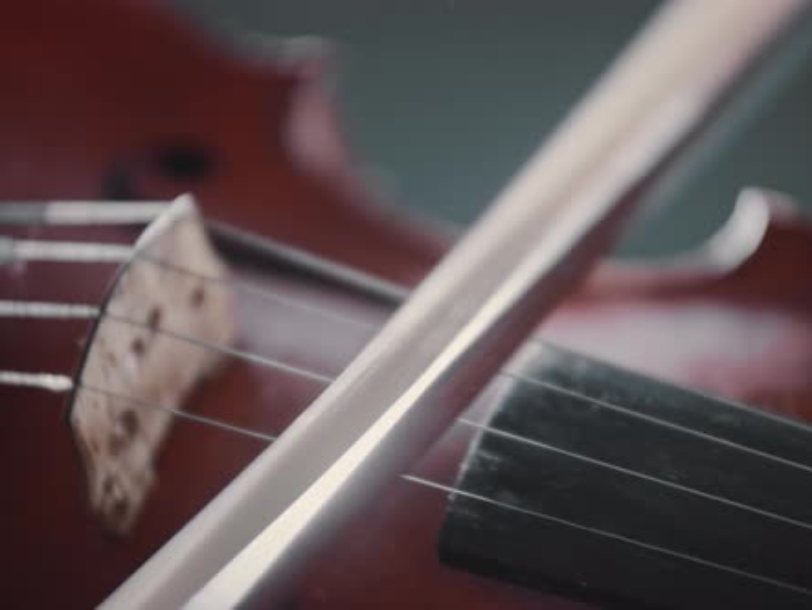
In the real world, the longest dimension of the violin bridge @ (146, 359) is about 4.1 centimetres.
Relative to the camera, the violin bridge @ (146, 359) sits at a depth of 18.1 centimetres.
